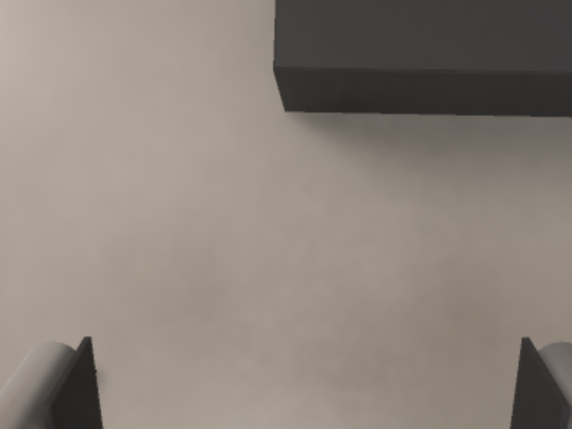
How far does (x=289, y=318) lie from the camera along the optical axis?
0.212 m

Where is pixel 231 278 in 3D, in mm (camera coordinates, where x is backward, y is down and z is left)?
(-214, 21, 18)

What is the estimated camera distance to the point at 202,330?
0.701ft

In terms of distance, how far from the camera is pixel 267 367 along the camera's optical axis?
212 millimetres

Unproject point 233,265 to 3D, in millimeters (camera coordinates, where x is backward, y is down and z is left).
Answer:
(-215, 17, 18)

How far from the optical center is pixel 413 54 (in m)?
0.166

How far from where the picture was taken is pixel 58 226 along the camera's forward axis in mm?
219

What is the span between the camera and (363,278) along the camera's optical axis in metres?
0.212

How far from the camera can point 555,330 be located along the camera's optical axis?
206 millimetres

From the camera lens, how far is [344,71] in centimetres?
16.8

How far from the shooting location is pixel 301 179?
0.215 m

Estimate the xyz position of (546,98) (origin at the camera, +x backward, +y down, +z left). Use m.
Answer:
(-0.188, -0.035, -0.078)
